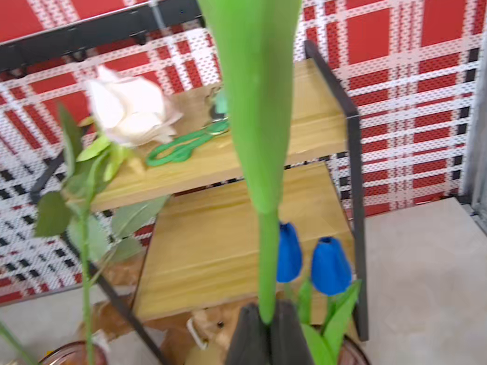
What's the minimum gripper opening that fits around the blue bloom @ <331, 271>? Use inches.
About 1.2 inches.

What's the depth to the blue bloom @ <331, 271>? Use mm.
About 243 millimeters.

